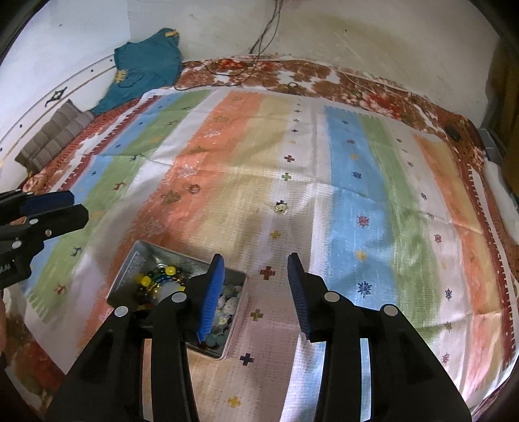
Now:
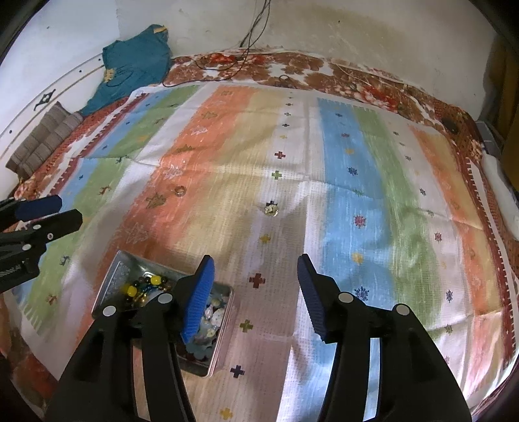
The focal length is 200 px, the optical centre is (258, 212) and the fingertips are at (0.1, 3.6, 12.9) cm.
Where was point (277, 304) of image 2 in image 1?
[286, 295]
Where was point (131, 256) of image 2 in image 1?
[148, 246]
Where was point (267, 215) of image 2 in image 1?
[277, 214]
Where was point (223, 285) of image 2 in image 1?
[237, 274]
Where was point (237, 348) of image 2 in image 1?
[247, 336]
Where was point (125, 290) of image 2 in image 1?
[139, 279]
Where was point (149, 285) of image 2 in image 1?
[163, 276]
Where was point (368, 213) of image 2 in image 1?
[371, 214]
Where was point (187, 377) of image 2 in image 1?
[197, 365]
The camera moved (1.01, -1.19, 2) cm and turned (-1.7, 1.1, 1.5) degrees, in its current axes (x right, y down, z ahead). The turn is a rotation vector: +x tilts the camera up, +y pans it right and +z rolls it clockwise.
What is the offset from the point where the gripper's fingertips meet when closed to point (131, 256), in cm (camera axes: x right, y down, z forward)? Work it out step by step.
Same point in image 1: (148, 246)
Lens distortion: too large to triangulate
Depth by eye ≈ 18.6 cm
Right of the camera ≈ -14.2 cm
Down from the camera ≈ 4.9 cm
From the fingertips = (right, down, depth) - fingertips = (-14.2, 4.9, 18.6) - (0.1, 3.6, 12.9) = (-14.3, 1.3, 5.7) cm
Between the fingers? no
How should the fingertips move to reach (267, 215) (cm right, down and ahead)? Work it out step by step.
Same point in image 1: (277, 214)
Lens distortion: small
Without the rotation = (277, 214) rotated by (1.7, -1.1, -1.5) degrees = (273, 208)
Shift in y = 208 - 215 = -7 px, too small to triangulate
Depth by eye ≈ 28.7 cm
Right of the camera = (x - centre x) × depth / focal length = (267 - 258) × 28.7 / 200 = 1.3 cm
Down from the camera = (y - centre y) × depth / focal length = (215 - 212) × 28.7 / 200 = 0.4 cm
From the fingertips = (right, down, depth) - fingertips = (1.3, 0.4, 28.7) - (0.1, 3.6, 12.9) = (1.2, -3.2, 15.8) cm
Between the fingers? no
